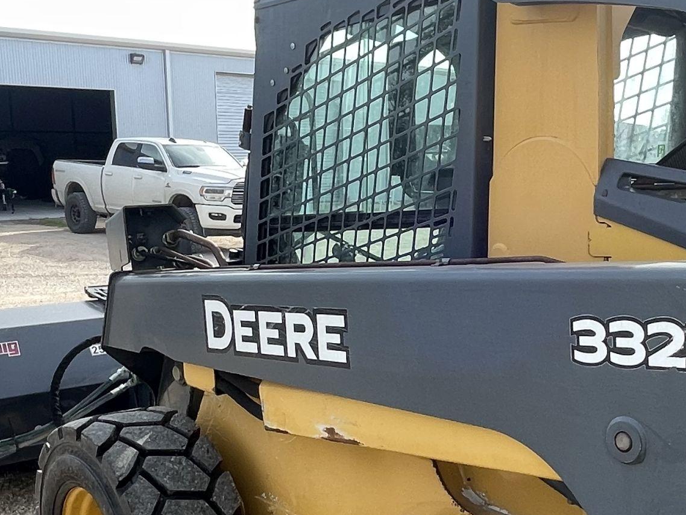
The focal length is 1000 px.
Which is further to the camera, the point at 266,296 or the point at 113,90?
the point at 113,90

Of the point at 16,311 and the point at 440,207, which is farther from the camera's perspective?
the point at 16,311

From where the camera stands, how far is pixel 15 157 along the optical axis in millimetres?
32174

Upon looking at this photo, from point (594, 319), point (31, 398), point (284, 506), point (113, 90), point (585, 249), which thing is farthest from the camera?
point (113, 90)

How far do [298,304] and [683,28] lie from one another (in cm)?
113

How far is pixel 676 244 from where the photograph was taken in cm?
186

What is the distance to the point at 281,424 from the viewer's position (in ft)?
8.53

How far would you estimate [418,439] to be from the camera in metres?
2.12

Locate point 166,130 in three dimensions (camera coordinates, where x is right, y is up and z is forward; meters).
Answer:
(-4.31, 3.05, 25.51)

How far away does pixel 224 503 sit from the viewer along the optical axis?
9.80 ft

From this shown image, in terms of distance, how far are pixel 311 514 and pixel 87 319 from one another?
2922mm

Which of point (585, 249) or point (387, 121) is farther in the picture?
point (387, 121)

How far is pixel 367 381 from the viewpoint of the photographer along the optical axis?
218 cm

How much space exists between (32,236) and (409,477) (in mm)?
18675

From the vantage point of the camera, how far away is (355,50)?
105 inches

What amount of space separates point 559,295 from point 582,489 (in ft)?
1.12

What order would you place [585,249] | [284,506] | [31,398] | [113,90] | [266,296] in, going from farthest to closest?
1. [113,90]
2. [31,398]
3. [284,506]
4. [266,296]
5. [585,249]

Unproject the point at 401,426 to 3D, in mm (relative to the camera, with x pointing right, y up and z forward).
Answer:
(128, -370, 2164)

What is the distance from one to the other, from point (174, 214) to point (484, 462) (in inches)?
73.1

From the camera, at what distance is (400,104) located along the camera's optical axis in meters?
2.49

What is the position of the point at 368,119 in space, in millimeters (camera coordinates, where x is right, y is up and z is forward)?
(69, 346, 2602)

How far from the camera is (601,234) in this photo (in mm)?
2050

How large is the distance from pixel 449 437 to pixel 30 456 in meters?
3.50
